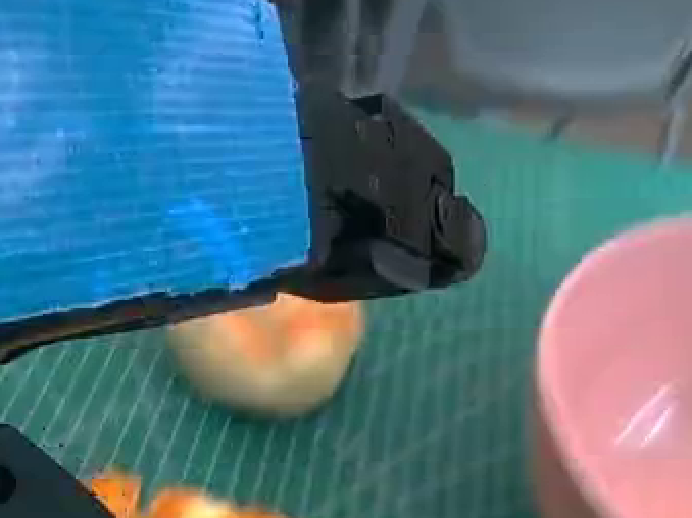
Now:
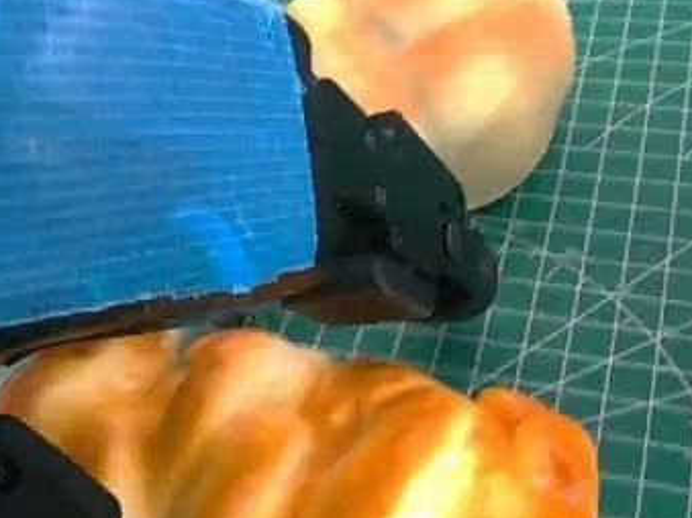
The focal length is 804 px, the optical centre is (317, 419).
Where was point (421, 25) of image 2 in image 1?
[281, 316]
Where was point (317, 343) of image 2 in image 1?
[206, 494]
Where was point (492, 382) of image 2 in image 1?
out of view
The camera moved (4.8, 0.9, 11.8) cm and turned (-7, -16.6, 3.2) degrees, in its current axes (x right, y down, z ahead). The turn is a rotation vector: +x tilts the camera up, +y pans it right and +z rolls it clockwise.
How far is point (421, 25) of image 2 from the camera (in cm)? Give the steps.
Match in image 1: (281, 316)
Lens distortion: small
Corrected for the turn = (281, 316) rotated by (7, 16.6, -3.2) degrees = (511, 204)
Parallax in y = 204 - 25 = 179 px
Pixels from centre = 204 - 419 = -215 px
Depth = (focal length × move down - pixels from centre × move ahead) / parallax = (804 × 0.9 - (-215) × 11.8) / 179 = (723.6 - (-2537)) / 179 = 3260.6 / 179 = 18.2 cm
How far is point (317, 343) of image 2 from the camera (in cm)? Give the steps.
Match in image 1: (206, 494)
Lens distortion: small
Corrected for the turn = (206, 494) rotated by (7, 16.6, -3.2) degrees = (442, 394)
Parallax in x = 442 - 317 = 125 px
Pixels from centre = 442 - 317 = 125 px
Depth = (focal length × move right - pixels from centre × move ahead) / parallax = (804 × 4.8 - 125 × 11.8) / 125 = (3859.2 - 1475) / 125 = 2384.2 / 125 = 19.1 cm
